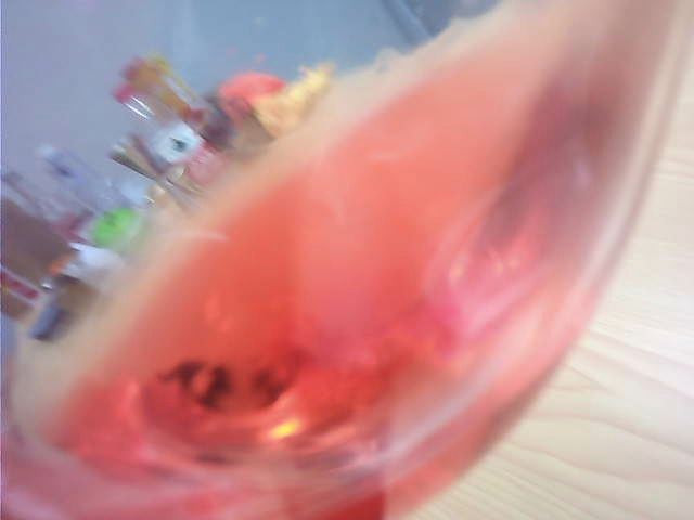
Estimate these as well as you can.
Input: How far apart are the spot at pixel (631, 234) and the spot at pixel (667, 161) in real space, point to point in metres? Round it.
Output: 0.06 m
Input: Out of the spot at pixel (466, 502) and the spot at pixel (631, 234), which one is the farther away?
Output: the spot at pixel (631, 234)
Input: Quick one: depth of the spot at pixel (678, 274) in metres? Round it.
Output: 0.25 m
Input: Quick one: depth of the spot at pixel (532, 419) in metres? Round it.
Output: 0.24 m
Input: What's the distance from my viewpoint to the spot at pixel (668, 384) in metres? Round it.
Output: 0.22 m
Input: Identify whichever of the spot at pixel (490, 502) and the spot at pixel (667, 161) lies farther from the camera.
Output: the spot at pixel (667, 161)
